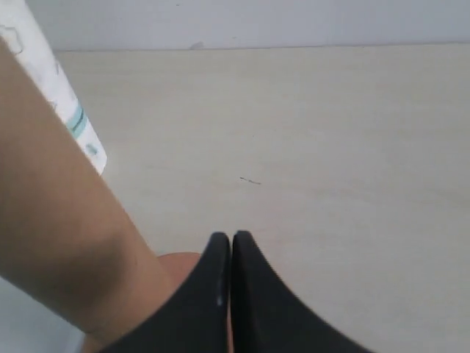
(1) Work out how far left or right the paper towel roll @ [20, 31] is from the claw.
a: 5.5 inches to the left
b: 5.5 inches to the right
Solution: a
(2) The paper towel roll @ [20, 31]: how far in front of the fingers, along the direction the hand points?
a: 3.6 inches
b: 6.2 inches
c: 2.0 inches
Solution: b
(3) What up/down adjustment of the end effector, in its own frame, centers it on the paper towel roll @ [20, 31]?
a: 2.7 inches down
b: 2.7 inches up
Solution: b
